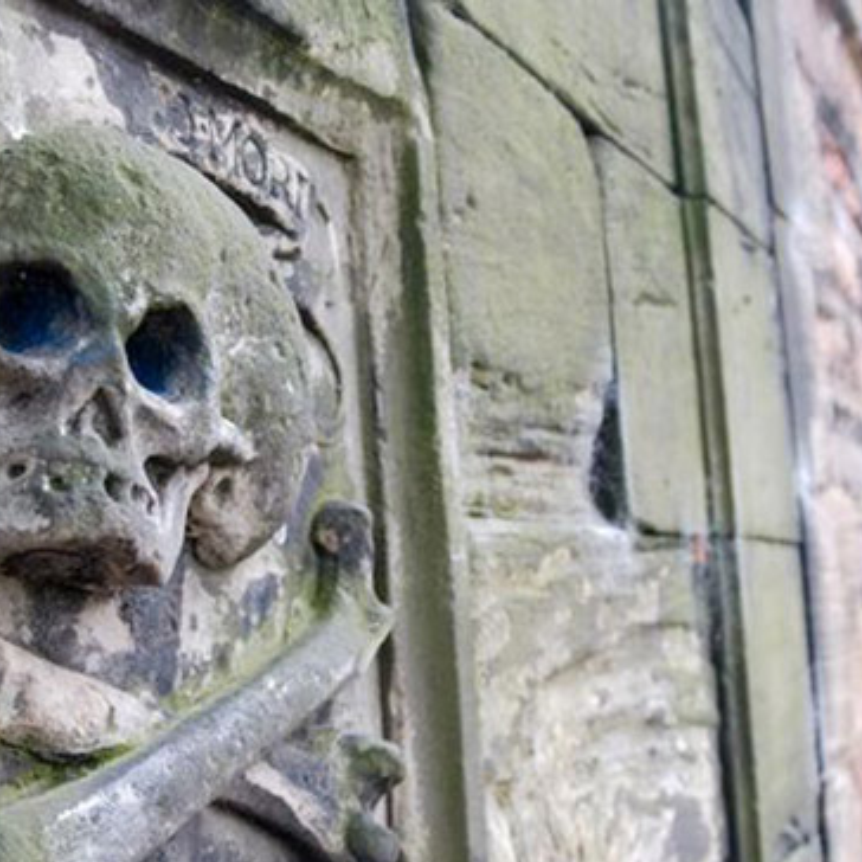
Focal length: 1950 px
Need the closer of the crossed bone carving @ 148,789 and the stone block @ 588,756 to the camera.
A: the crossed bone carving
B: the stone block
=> A
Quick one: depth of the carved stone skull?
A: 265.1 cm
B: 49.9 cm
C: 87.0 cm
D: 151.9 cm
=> C
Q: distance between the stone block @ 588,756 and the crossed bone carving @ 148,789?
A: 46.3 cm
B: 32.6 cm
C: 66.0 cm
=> C
